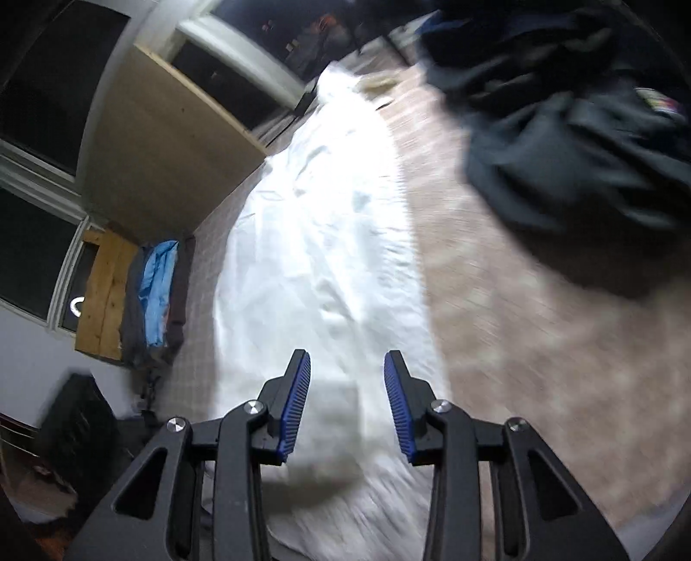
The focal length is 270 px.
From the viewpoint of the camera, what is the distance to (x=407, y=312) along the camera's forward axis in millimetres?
187

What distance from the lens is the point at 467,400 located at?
0.145m

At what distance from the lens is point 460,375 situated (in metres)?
0.153

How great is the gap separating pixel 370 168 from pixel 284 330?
7.35 inches

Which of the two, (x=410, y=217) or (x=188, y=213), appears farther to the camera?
(x=188, y=213)

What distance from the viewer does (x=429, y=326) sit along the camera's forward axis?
0.175 metres

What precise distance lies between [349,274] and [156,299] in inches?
16.47

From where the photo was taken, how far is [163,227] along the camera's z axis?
0.524 meters

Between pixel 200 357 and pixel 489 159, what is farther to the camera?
pixel 200 357

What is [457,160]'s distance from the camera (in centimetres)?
19.9

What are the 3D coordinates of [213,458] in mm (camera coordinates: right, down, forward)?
(-40, 52, 62)

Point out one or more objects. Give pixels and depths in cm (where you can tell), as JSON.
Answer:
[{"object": "bed", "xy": [518, 345], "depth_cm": 13.5}, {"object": "blue cloth", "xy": [158, 294], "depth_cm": 42.5}, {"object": "wooden board", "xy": [173, 143]}, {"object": "white shirt", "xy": [320, 242]}, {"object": "dark clothes", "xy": [575, 147]}]

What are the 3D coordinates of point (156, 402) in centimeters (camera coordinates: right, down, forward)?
(-45.6, 27.6, 47.7)

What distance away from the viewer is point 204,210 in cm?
49.7

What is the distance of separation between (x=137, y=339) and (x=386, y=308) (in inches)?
19.15

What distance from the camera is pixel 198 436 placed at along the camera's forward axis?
0.206 feet

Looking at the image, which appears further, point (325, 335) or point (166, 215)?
point (166, 215)

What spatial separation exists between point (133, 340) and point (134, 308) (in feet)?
0.214
